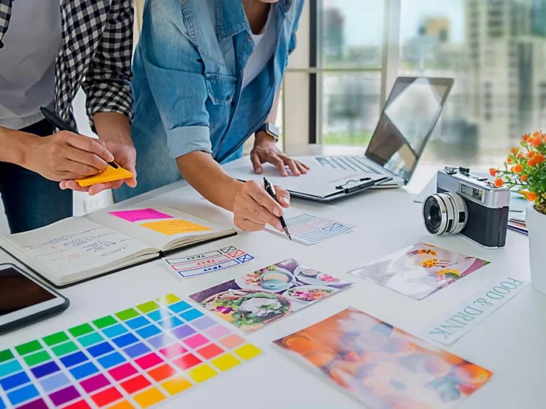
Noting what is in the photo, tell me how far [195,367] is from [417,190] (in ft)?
2.58

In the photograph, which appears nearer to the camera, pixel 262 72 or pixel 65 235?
pixel 65 235

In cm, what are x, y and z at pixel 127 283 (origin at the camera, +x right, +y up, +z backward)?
(-20, -11, -72)

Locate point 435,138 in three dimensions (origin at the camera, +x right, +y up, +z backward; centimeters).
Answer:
(88, 36, -280)

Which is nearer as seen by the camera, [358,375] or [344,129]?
[358,375]

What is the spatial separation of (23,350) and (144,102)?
0.83m

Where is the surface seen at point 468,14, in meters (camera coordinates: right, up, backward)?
(0.97, 0.94, -2.54)

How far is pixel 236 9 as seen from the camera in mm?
1086

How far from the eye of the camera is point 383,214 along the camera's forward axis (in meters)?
1.01

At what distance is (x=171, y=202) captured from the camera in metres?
1.09

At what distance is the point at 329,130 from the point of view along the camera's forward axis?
8.92 ft

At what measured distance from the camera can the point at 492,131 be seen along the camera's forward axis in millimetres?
2756

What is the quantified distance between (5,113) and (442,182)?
3.03 ft

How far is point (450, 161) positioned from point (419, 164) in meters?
1.53

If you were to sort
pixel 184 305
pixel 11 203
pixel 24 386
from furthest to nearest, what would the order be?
pixel 11 203 > pixel 184 305 > pixel 24 386

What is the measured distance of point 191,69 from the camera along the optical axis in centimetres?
106

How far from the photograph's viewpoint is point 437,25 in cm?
254

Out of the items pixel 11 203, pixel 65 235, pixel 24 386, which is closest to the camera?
pixel 24 386

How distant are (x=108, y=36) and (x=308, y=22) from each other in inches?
63.5

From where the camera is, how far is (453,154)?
9.22 ft

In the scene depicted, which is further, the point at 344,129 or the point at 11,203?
the point at 344,129

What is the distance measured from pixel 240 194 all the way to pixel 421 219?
35cm

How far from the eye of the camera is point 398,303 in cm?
65
